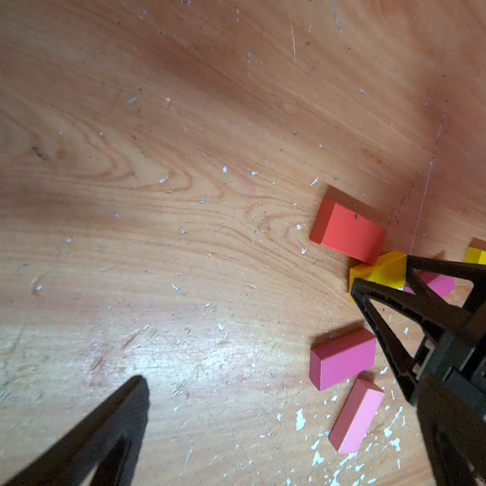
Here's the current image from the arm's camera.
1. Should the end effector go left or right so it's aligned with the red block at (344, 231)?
It's right for the red block at (344, 231).
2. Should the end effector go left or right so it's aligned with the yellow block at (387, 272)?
It's right for the yellow block at (387, 272).
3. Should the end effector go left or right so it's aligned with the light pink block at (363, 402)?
It's right for the light pink block at (363, 402).
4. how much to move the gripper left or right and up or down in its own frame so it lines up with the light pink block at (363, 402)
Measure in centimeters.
It's 7.4 cm to the right and 15.0 cm down.
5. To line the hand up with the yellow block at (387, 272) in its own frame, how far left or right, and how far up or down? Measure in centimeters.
The in-plane displacement from the gripper axis to the yellow block at (387, 272) amounts to 8.6 cm to the right and 3.7 cm down.
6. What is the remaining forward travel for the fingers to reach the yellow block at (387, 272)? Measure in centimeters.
Roughly 12.2 cm.
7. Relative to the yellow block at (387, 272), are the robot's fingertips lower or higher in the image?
In the image, the robot's fingertips appear lower than the yellow block at (387, 272).
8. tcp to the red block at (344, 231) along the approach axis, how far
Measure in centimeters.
Around 11.2 cm to go.
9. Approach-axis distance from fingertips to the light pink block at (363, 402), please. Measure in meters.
0.093 m more.
